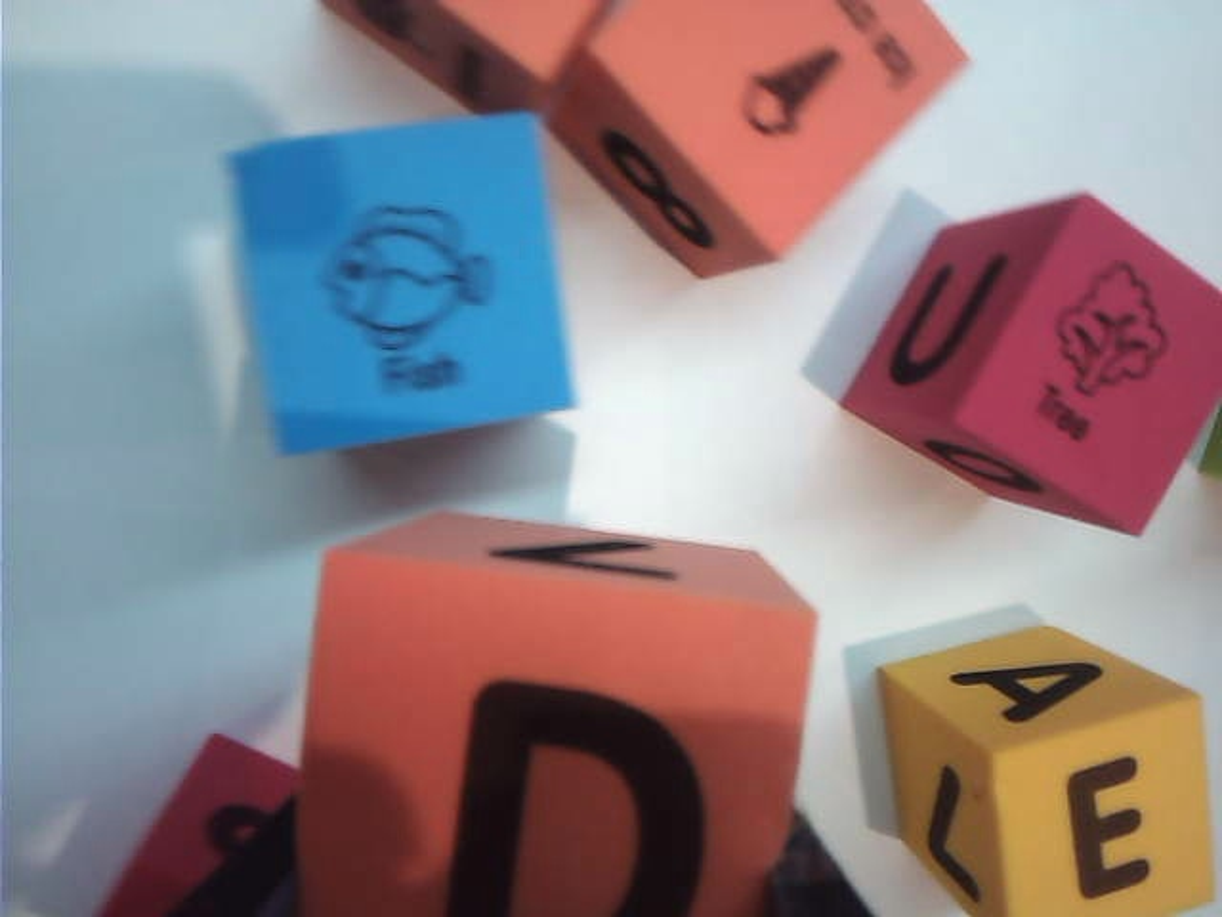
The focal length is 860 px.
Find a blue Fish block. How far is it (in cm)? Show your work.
Position in the image: (405, 297)
Edges: (250, 301), (555, 264)
Size in the image = √((555 - 250)² + (301 - 264)²) = 307 px
Physical size ≈ 4.9 cm
Depth = focal length × physical size / size in the image = 860 × 4.9 / 307 = 13.7 cm
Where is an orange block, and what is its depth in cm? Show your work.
Position in the image: (554, 715)
Edges: (309, 709), (796, 748)
Size in the image = √((796 - 309)² + (748 - 709)²) = 489 px
Physical size ≈ 4.6 cm
Depth = focal length × physical size / size in the image = 860 × 4.6 / 489 = 8.1 cm
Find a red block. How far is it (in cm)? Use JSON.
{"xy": [1045, 358], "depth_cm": 16.7}
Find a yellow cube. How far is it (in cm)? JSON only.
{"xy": [1051, 778], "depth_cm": 18.1}
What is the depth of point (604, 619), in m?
0.082
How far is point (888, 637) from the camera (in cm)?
22.6
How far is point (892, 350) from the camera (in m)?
0.203
